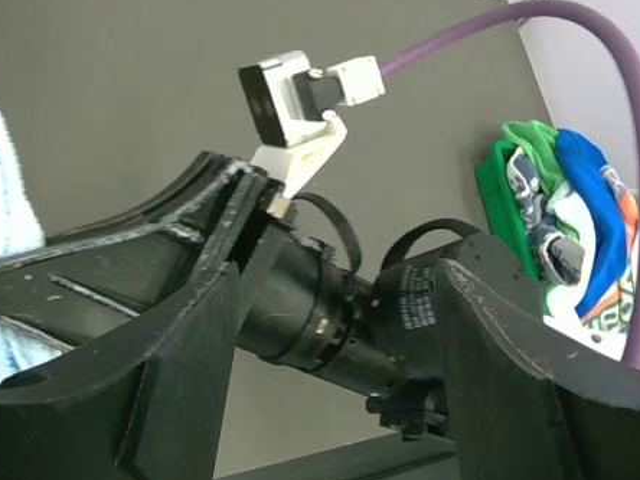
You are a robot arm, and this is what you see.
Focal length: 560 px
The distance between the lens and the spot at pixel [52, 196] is 55 centimeters.
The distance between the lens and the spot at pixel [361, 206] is 72 centimeters.
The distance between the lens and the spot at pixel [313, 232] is 68 centimeters.
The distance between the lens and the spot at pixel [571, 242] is 73 centimeters.
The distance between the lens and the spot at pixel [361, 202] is 72 centimeters.
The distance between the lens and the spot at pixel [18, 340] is 23 centimeters.
